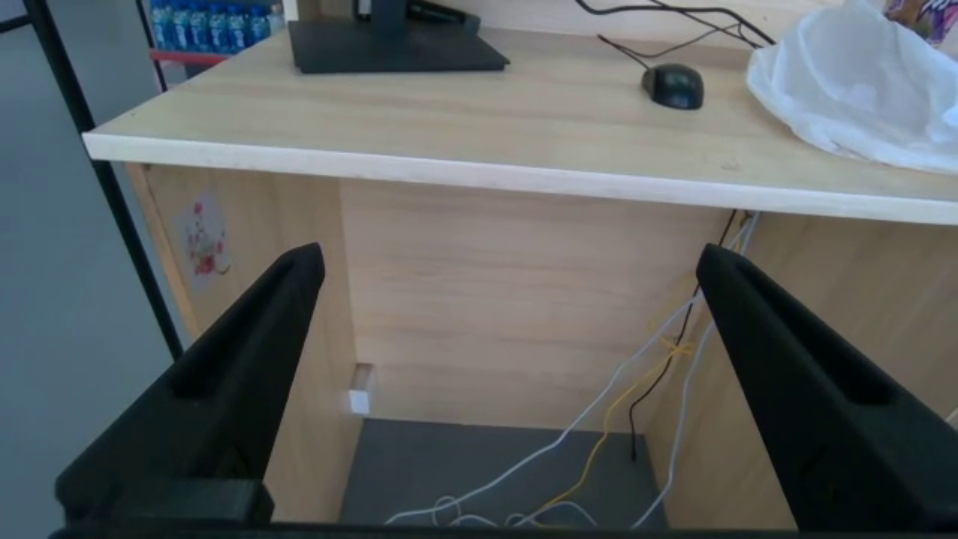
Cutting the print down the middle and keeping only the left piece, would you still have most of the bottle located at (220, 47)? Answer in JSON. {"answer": "yes"}
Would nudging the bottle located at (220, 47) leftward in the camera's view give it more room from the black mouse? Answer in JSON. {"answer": "yes"}
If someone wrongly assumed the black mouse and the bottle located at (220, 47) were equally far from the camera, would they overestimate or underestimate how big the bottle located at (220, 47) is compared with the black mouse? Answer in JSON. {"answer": "underestimate"}
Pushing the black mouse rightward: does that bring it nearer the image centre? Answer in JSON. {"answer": "no"}
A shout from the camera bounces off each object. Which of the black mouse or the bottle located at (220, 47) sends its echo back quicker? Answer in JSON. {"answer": "the black mouse"}
